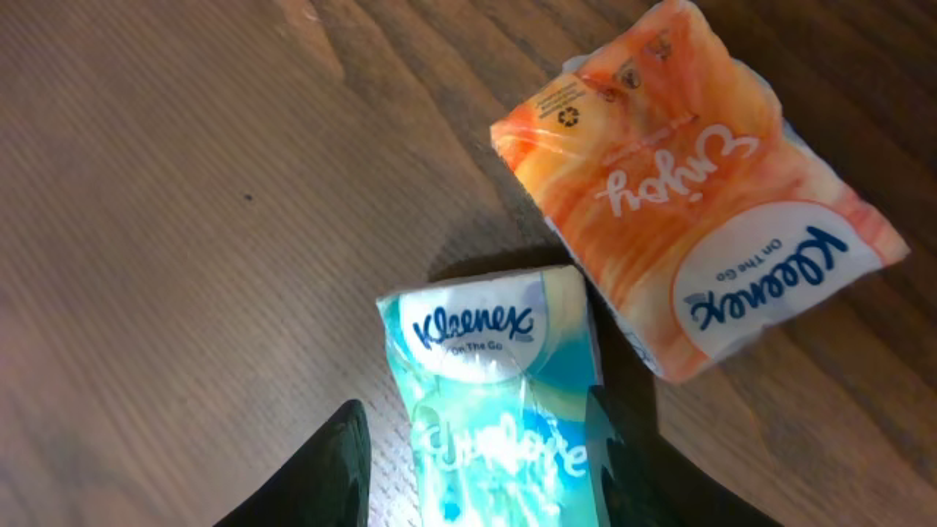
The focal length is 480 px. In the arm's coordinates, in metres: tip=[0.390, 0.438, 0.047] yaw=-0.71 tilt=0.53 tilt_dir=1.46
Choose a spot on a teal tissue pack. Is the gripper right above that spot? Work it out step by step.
Teal tissue pack: pixel (504, 403)
Where the gripper would land: (490, 407)
Error right in the picture ≈ 0.004 m
Error up in the picture ≈ 0.002 m
Picture right, in the arm's axes = (cos(yaw), sin(yaw)) = (cos(-0.71), sin(-0.71)) = (0.758, -0.652)
Picture up, in the arm's axes = (-sin(yaw), cos(yaw)) = (0.652, 0.758)
Move = error right × picture right + error up × picture up = 0.004 × (0.758, -0.652) + 0.002 × (0.652, 0.758) = (0.004, -0.001) m
Target = tip + move = (0.390, 0.438) + (0.004, -0.001) = (0.394, 0.437) m
Distance to move = √(0.004² + (-0.001)²) = 0.004 m
Lined up (within 0.02 m)? 0.004 < 0.02, so yes
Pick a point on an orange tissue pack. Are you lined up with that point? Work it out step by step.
Orange tissue pack: pixel (696, 191)
Where the gripper would land: (490, 407)
Error right in the picture ≈ 0.045 m
Error up in the picture ≈ 0.050 m
Picture right, in the arm's axes = (cos(yaw), sin(yaw)) = (cos(-0.71), sin(-0.71)) = (0.758, -0.652)
Picture up, in the arm's axes = (-sin(yaw), cos(yaw)) = (0.652, 0.758)
Move = error right × picture right + error up × picture up = 0.045 × (0.758, -0.652) + 0.050 × (0.652, 0.758) = (0.067, 0.009) m
Target = tip + move = (0.390, 0.438) + (0.067, 0.009) = (0.457, 0.447) m
Distance to move = √(0.067² + 0.009²) = 0.068 m
Lined up (within 0.02 m)? 0.068 ≥ 0.02, so no
